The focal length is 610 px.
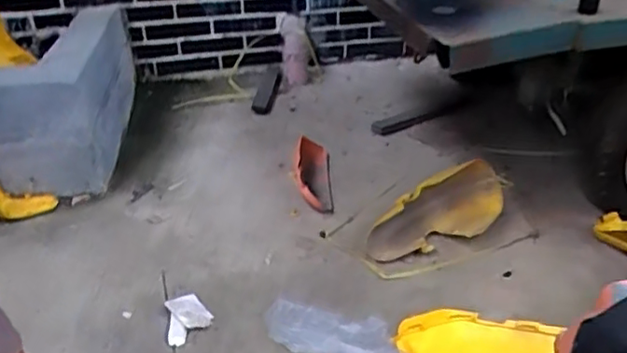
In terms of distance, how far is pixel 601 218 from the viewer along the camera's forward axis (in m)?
1.377

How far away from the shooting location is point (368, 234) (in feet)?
4.162

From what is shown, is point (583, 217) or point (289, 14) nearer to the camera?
point (583, 217)

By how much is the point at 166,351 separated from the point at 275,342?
0.196 m

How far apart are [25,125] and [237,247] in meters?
0.607

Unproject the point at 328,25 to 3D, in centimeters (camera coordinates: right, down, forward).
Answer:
(4.8, -46.9, 189.9)

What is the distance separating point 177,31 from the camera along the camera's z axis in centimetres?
186.1

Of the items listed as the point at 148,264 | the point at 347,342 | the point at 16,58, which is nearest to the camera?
the point at 347,342

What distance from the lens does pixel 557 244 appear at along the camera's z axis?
1.299 meters

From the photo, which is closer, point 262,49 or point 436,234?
point 436,234

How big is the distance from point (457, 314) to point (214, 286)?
49.0 centimetres

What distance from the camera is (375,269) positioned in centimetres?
124.3

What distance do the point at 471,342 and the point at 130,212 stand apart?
86.3 centimetres

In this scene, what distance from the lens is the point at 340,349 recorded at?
105.9cm

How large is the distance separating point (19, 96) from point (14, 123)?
0.069 meters

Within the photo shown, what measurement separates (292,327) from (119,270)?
42.4 centimetres

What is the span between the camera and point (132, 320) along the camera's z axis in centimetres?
114.9

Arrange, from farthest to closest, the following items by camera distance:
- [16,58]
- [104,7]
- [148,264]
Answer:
[104,7] > [16,58] > [148,264]

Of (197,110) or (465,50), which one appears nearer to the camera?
(465,50)

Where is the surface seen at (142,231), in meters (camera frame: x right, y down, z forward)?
(-0.401, 0.128, 1.431)

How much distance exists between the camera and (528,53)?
1050mm

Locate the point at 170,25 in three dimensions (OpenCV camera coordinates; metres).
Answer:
(-0.433, -0.456, 1.846)

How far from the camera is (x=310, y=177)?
1.494 meters
